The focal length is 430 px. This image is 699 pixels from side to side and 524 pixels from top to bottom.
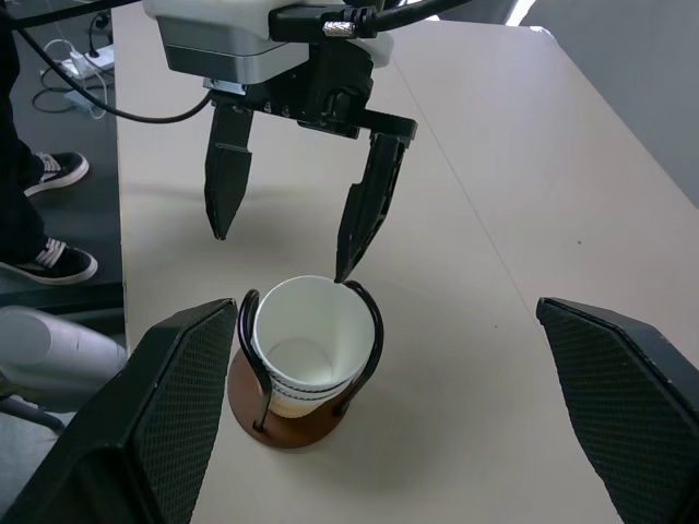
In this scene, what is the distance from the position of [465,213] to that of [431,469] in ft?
0.96

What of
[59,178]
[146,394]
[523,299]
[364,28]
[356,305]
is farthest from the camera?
[59,178]

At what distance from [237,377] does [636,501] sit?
1.037 ft

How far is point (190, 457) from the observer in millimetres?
74

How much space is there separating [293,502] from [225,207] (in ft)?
0.74

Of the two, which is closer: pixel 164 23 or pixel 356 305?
pixel 164 23

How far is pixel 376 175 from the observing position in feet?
0.66

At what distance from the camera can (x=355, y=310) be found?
28.3 centimetres

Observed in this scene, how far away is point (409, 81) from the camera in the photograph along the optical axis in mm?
631

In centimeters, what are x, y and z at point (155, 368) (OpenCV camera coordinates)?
(-3.0, 1.7, 6.8)

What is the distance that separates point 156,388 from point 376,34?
0.11 metres

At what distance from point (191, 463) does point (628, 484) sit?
0.245ft

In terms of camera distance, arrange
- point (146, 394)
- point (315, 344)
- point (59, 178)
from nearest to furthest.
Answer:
point (146, 394), point (315, 344), point (59, 178)

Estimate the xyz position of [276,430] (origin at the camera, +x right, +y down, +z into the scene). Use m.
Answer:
(-0.052, 0.132, 0.336)

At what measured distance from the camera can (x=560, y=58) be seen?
0.80m

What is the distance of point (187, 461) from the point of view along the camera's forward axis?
7.2 centimetres

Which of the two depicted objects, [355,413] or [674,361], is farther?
[355,413]

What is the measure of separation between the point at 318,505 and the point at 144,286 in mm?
236

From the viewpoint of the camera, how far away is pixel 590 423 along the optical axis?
8.3cm

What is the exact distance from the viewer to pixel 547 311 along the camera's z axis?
10.1cm

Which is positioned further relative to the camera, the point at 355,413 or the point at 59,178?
the point at 59,178

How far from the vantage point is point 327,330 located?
0.32 metres

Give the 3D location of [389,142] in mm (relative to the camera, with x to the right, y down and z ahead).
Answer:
(21, -55, 196)
